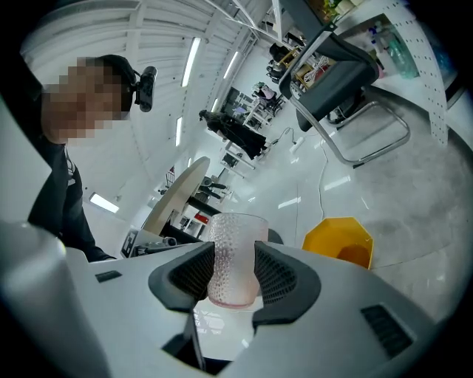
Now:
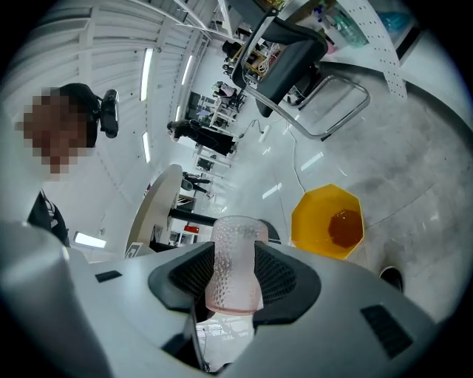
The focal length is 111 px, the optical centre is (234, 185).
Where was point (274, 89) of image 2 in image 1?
[318, 105]
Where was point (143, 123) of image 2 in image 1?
[180, 108]
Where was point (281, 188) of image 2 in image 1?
[300, 203]
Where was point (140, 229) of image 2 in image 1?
[161, 213]
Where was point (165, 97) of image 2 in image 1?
[205, 88]
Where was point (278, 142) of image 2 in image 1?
[309, 157]
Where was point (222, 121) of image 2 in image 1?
[256, 122]
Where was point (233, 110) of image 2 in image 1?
[269, 113]
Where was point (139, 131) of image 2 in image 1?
[175, 114]
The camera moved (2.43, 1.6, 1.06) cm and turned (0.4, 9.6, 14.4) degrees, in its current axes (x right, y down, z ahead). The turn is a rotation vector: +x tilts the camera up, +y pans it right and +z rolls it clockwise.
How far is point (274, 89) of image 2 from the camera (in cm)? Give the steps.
Match in image 1: (318, 105)
Lens distortion: too large to triangulate
Depth ≈ 40.3 cm
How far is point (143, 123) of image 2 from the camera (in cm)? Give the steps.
Match in image 1: (180, 108)
Lens distortion: too large to triangulate
Depth ≈ 279.8 cm
